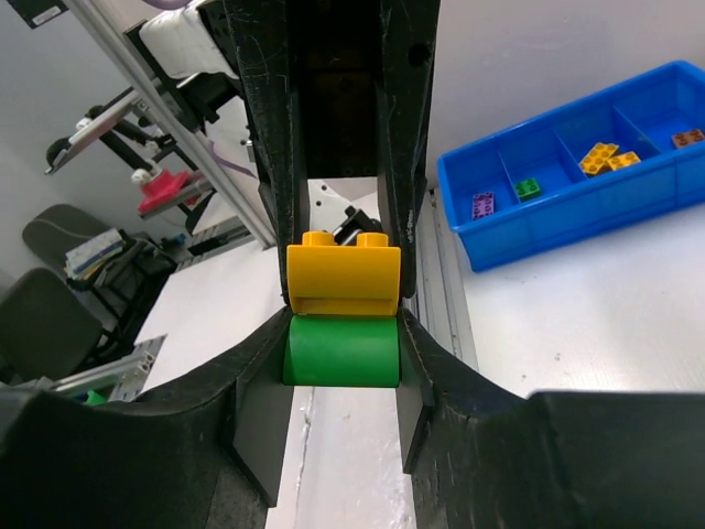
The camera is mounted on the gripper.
* **the yellow lego located at x=334, y=280 grasp width:** 2.0 centimetres.
* **estimated depth of the yellow lego located at x=334, y=280:** 12.2 centimetres.
* **distance between the yellow lego located at x=334, y=280 and the blue tray located at x=635, y=115:** 66.6 centimetres.
* **the yellow lego located at x=334, y=280 end-to-end length:** 3.1 centimetres.
